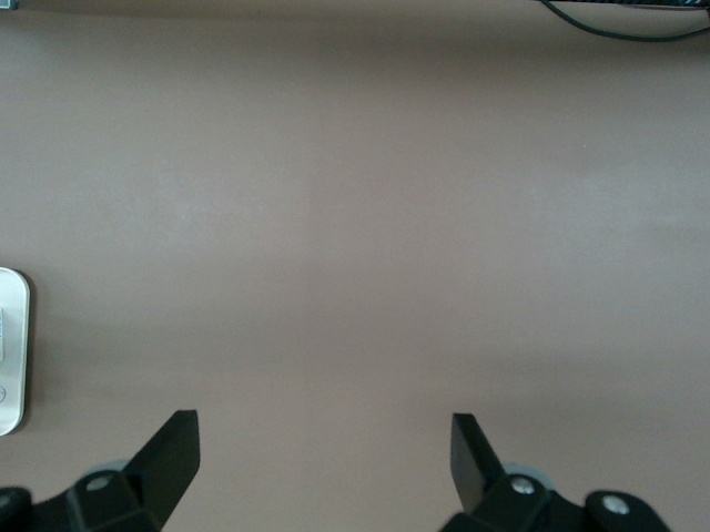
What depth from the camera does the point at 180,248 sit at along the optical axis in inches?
22.08

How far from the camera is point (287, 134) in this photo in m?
0.56

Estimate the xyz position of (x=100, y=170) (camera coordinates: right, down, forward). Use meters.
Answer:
(-0.338, -0.128, 0.559)

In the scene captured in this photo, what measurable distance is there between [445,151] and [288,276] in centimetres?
26.1

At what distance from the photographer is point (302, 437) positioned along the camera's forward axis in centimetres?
56.4

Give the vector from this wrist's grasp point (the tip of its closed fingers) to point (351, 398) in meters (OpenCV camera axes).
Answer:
(0.002, 0.112, 0.399)

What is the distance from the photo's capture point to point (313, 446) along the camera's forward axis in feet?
1.85

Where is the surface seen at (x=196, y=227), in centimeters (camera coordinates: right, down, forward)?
(-21.0, -5.2, 56.0)

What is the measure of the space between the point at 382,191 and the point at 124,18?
1.333 ft

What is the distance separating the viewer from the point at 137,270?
1.842 feet

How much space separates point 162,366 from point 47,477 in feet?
0.71

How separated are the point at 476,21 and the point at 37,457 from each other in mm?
816

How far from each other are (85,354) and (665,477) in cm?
78.3

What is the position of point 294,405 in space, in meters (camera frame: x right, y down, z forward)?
(-0.083, 0.181, 0.563)

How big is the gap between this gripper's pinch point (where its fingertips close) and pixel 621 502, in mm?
98

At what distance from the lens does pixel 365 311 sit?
0.56m

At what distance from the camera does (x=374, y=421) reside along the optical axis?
563 mm

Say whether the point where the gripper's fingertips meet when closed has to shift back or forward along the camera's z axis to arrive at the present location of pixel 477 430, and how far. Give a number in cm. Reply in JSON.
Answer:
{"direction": "back", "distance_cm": 3.1}

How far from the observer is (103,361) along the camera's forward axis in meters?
0.56

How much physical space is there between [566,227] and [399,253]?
0.723 ft

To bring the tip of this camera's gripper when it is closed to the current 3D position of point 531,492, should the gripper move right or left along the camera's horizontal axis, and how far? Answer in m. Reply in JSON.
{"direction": "right", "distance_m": 0.052}

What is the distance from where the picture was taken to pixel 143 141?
0.56 m
